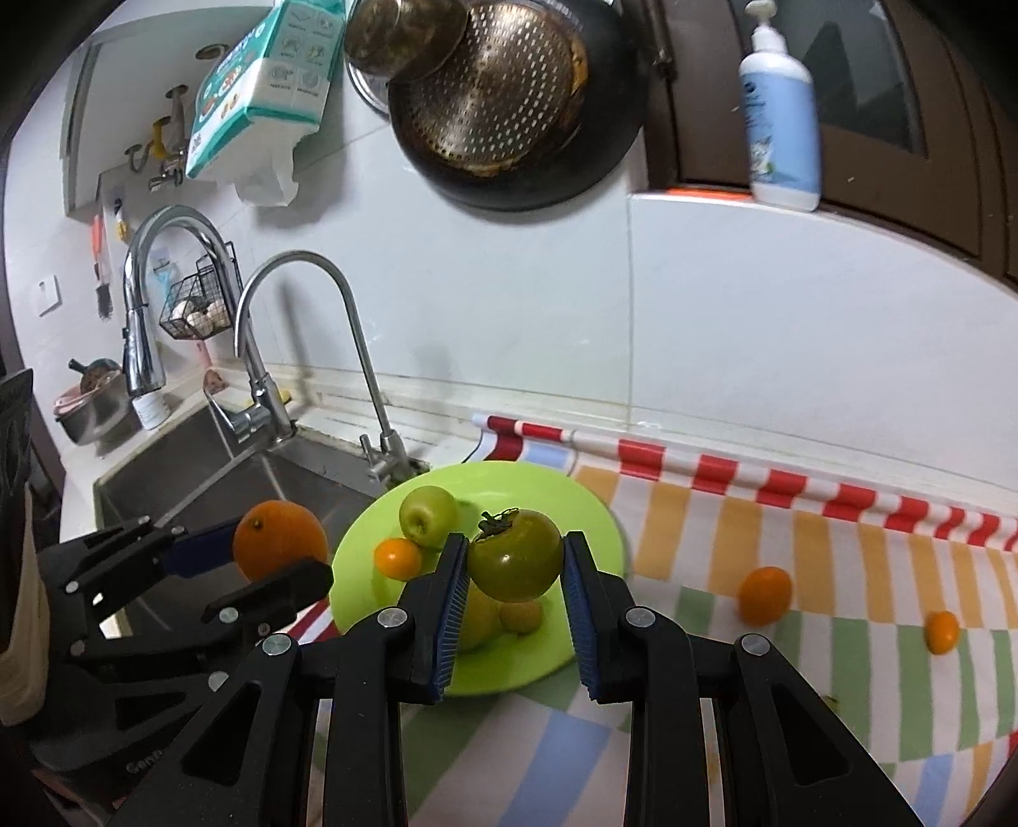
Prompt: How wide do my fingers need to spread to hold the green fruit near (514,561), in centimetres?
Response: Just about 2.8 centimetres.

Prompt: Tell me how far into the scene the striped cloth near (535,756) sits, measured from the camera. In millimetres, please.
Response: Looks like 164 millimetres.

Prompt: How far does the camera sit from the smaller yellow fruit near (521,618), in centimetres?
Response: It's about 22.3 centimetres away.

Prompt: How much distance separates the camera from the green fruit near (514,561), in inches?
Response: Estimated at 4.2 inches.

